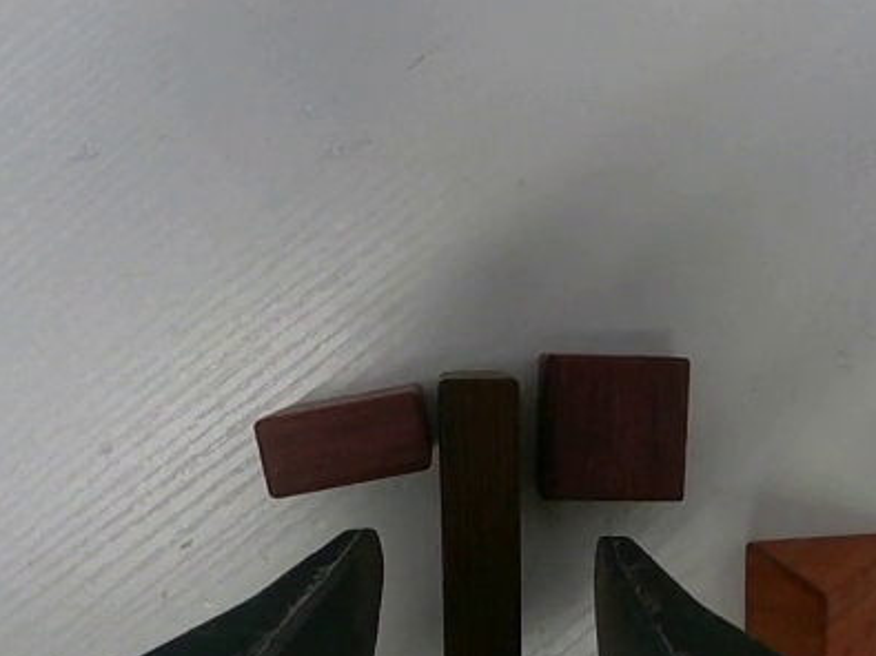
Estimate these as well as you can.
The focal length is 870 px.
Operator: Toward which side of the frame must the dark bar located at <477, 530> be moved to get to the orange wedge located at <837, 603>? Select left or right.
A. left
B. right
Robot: B
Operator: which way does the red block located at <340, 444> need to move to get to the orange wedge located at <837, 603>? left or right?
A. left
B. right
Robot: B
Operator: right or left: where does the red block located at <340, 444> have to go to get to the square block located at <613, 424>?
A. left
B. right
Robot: B
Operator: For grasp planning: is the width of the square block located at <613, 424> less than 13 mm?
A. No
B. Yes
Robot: A
